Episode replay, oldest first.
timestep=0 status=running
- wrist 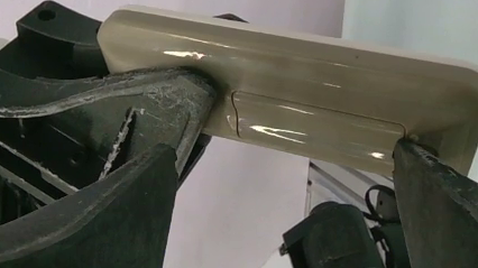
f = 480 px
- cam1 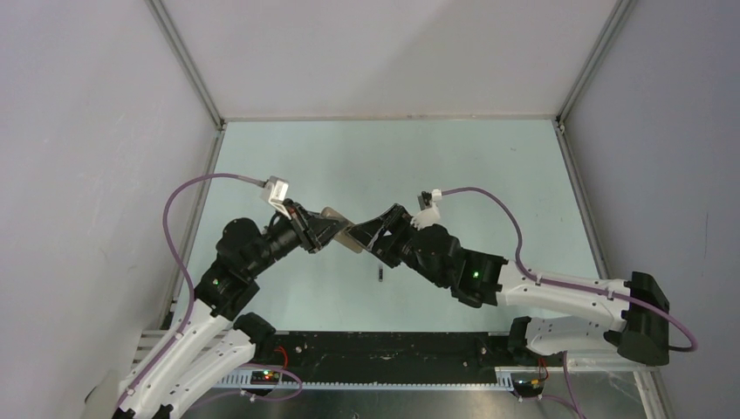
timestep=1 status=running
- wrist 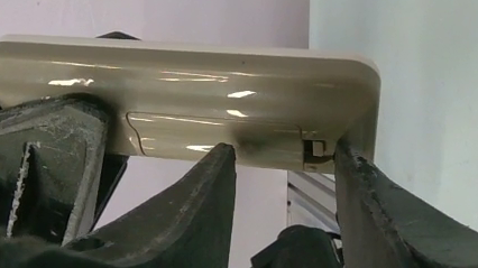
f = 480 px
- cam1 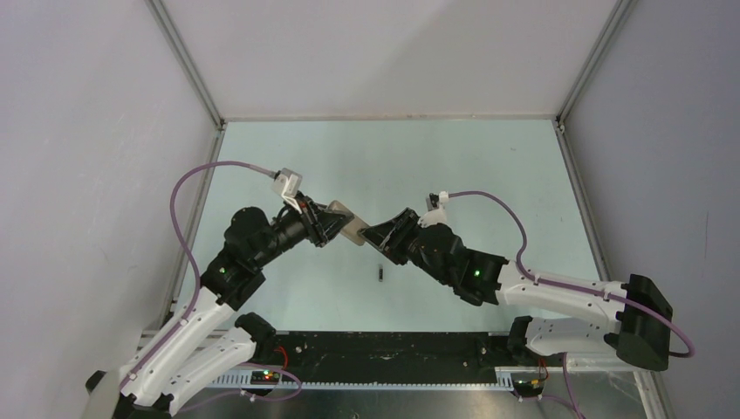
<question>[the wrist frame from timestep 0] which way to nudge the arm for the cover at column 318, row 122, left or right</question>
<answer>Right.</answer>
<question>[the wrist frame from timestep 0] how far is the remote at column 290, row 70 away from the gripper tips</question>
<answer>26 millimetres.</answer>
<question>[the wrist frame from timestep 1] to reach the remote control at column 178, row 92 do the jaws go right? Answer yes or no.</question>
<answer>No.</answer>
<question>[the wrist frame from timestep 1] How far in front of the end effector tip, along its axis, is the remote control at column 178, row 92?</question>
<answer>11 millimetres.</answer>
